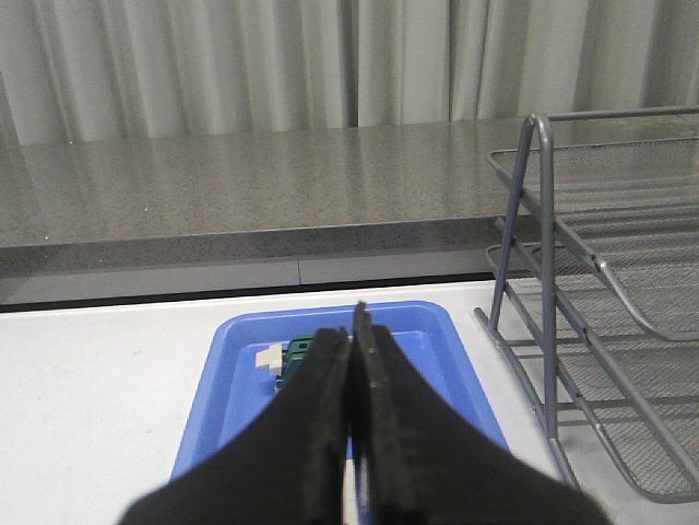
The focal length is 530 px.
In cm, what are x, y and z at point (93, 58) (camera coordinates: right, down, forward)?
(-58.7, -41.0, 123.3)

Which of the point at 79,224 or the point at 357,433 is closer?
the point at 357,433

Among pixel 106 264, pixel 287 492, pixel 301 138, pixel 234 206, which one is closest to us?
pixel 287 492

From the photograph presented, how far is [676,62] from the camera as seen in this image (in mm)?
1280

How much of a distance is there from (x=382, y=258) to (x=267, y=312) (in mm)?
184

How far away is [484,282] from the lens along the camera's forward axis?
0.733 metres

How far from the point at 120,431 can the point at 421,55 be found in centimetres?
103.4

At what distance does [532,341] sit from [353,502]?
1.069 ft

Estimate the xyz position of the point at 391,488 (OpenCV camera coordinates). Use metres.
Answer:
(0.005, 0.029, 0.063)

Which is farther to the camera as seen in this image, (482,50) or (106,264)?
(482,50)

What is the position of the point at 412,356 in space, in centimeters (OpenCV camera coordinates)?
(6.8, 12.9, 58.6)

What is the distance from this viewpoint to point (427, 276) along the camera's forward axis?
745 mm

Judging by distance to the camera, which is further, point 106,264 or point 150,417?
point 106,264

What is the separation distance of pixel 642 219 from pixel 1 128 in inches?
52.79

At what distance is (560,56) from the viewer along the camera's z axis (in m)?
1.268

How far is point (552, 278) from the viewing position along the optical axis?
16.75 inches

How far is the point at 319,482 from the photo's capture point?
0.213ft

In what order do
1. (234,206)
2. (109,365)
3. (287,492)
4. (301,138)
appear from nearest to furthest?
1. (287,492)
2. (109,365)
3. (234,206)
4. (301,138)

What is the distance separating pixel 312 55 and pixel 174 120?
37.9 centimetres

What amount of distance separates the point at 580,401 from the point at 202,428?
310mm

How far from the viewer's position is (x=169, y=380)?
575mm

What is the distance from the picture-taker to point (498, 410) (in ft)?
1.664

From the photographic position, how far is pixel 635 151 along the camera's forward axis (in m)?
0.630
